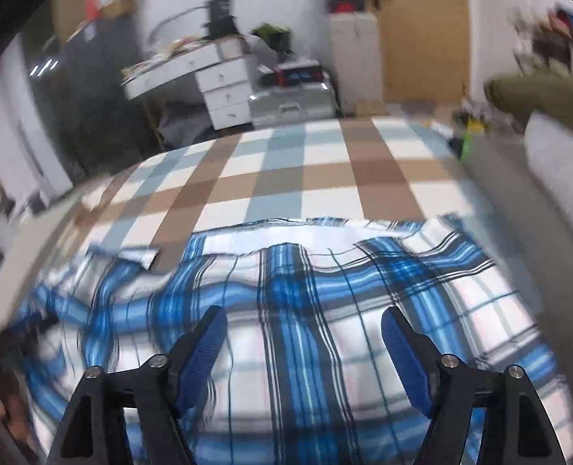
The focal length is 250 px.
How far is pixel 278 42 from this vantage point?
48.65 inches

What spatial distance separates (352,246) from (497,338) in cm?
13.4

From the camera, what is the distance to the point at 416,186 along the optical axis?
0.245 metres

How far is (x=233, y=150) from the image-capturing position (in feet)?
1.289

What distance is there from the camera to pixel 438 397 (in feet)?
0.169

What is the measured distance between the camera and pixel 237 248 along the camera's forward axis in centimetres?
22.8

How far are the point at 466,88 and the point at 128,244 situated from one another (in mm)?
2160

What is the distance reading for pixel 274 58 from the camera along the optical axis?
1.362m

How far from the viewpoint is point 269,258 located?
0.205 meters

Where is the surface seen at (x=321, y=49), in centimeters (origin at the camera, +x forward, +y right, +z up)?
(126.0, 19.6, 116.1)

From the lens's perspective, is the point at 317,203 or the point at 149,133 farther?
the point at 149,133

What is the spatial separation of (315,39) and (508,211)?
161.3cm

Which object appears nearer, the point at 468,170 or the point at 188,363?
the point at 188,363

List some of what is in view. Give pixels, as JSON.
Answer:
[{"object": "olive sleeve", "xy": [542, 95]}]

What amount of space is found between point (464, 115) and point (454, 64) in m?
0.563

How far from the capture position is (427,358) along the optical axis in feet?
0.219

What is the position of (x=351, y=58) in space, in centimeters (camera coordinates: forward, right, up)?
(103.7, 31.5, 90.7)

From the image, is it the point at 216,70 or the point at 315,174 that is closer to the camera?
the point at 315,174
